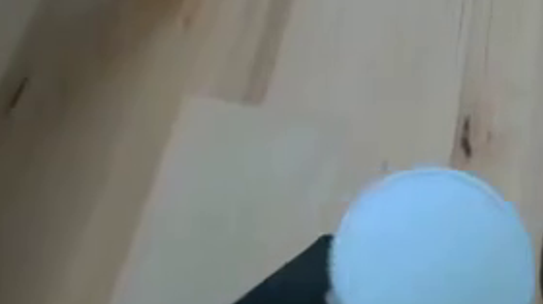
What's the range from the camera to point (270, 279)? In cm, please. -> Close to 8.7 centimeters.
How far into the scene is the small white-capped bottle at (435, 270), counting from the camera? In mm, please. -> Around 82 millimeters.
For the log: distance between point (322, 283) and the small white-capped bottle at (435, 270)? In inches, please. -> It's about 0.6 inches.
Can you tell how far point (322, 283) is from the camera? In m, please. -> Approximately 0.085 meters.
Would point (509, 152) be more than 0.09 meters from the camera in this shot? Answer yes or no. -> yes
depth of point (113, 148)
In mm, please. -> That's 169 millimeters.
